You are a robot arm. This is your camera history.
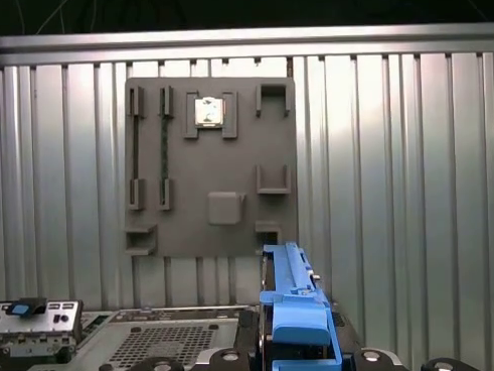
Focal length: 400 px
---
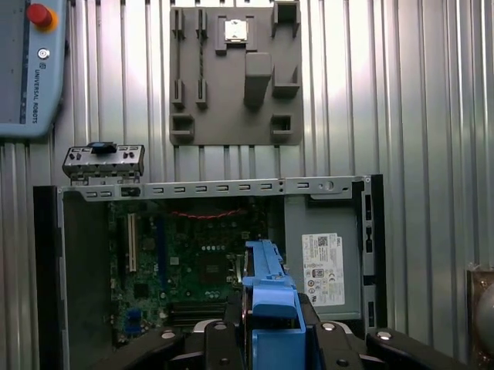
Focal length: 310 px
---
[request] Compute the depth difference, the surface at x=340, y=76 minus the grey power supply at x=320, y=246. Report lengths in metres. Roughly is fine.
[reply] about 0.16 m
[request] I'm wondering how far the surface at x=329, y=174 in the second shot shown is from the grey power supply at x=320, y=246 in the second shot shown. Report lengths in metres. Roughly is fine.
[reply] about 0.19 m
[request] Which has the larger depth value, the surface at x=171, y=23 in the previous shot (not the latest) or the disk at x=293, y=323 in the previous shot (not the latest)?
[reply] the surface at x=171, y=23 in the previous shot (not the latest)
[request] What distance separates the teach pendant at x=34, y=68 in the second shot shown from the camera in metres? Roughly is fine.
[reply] about 0.45 m
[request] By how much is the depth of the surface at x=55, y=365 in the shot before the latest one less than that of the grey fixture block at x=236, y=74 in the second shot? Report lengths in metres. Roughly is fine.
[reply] 0.12 m
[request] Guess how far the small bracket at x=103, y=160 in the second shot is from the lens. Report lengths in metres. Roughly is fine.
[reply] about 0.35 m
